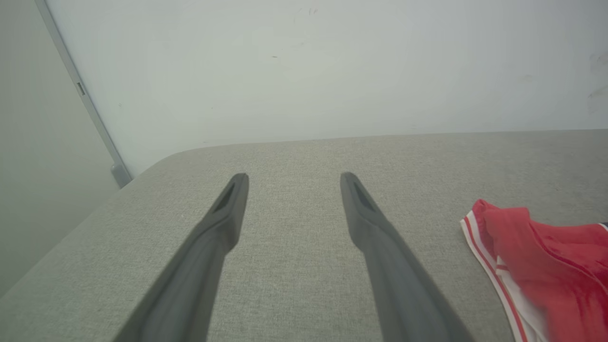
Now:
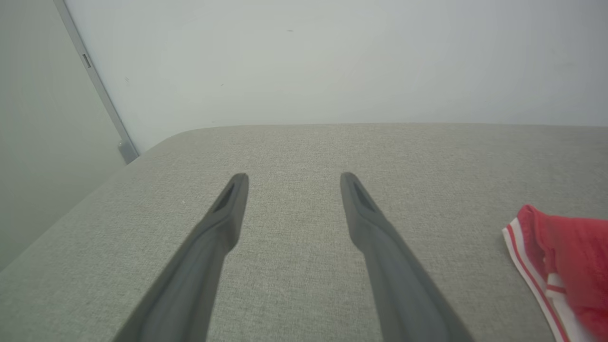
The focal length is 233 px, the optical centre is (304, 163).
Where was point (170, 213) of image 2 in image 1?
[170, 226]
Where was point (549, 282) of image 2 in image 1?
[498, 262]
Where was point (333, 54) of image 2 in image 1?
[315, 76]
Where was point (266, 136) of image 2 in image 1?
[256, 153]
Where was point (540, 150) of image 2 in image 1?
[498, 154]
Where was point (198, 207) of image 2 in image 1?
[196, 220]
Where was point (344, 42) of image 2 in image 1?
[324, 65]
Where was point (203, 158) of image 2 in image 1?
[198, 176]
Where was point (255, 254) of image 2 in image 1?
[250, 256]
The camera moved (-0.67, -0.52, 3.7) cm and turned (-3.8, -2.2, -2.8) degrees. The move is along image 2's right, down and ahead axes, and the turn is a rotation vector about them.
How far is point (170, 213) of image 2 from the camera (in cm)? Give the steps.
In image 1: (170, 226)
Lens distortion: small
Without the rotation = (170, 226) rotated by (3.8, 2.2, 2.8) degrees = (181, 202)
Shift in x = 181 − 170 = 11 px
Pixels from centre = 181 − 304 = -123 px
Depth = (focal length × move right − pixels from centre × move ahead) / shift = (233 × (-0.67) − (-123) × 3.7) / 11 = (-156.11 − (-455.1)) / 11 = 298.99 / 11 = 27.2 cm
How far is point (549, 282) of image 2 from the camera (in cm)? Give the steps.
In image 1: (498, 262)
Lens distortion: too large to triangulate
Depth by eye ≈ 16.0 cm
